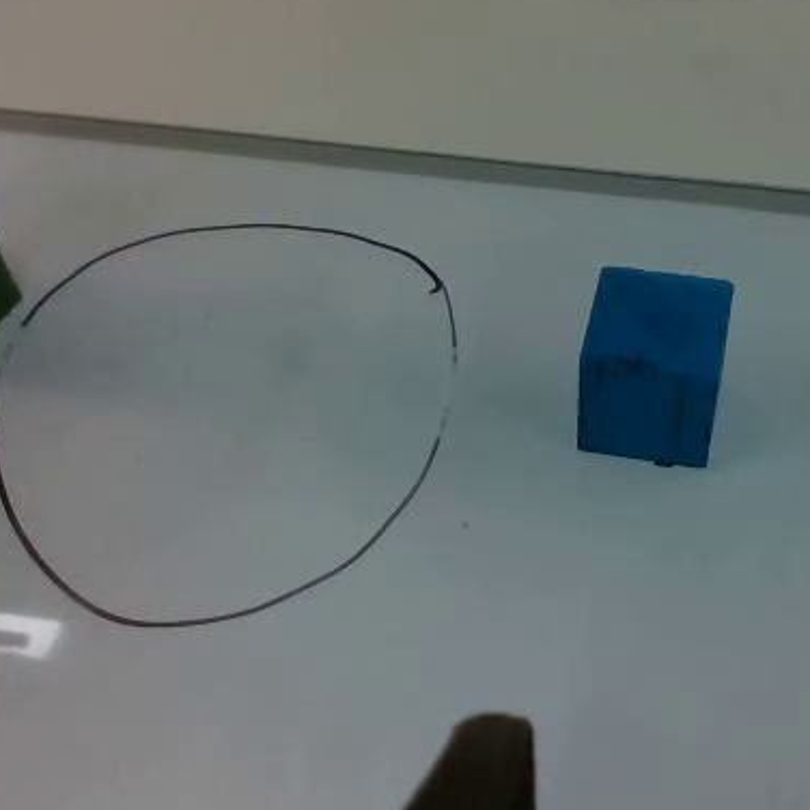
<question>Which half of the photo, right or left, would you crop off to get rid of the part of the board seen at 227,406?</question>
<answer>left</answer>
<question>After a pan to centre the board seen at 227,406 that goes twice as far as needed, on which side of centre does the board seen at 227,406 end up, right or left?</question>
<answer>right</answer>
